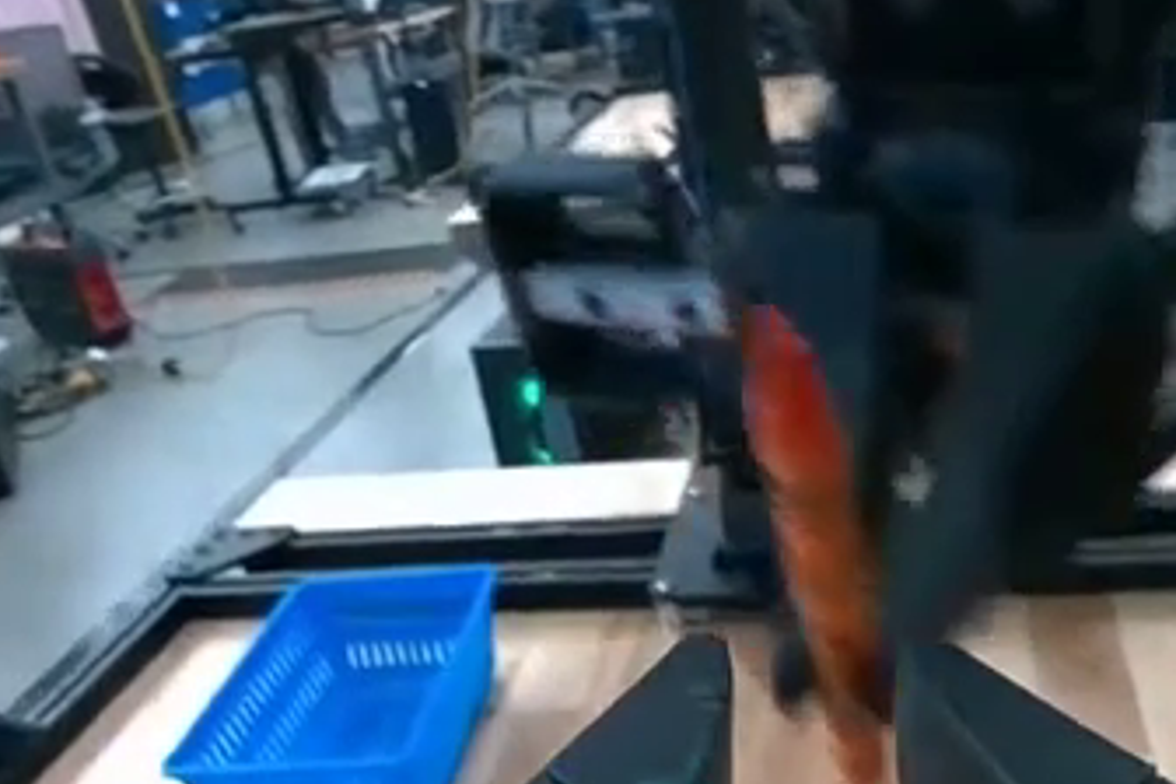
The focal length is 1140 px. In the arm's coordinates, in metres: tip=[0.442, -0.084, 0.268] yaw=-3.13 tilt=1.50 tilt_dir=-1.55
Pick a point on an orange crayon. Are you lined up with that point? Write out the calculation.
Orange crayon: pixel (806, 544)
Where the gripper would land if lowered vertically: below the picture
Gap right in the picture: about 0.000 m
Gap up in the picture: about 0.028 m
Picture right, in the arm's axes = (cos(yaw), sin(yaw)) = (cos(-3.13), sin(-3.13)) = (-1.000, -0.012)
Picture up, in the arm's axes = (-sin(yaw), cos(yaw)) = (0.012, -1.000)
Move = gap right * picture right + gap up * picture up = 0.000 * (-1.000, -0.012) + 0.028 * (0.012, -1.000) = (0.000, -0.028) m
Goal = tip + move = (0.442, -0.084) + (0.000, -0.028) = (0.442, -0.112) m
Length of the move = sqrt(0.000^2 + (-0.028)^2) = 0.028 m
Lined up (within 0.02 m)? 0.028 >= 0.02, so no
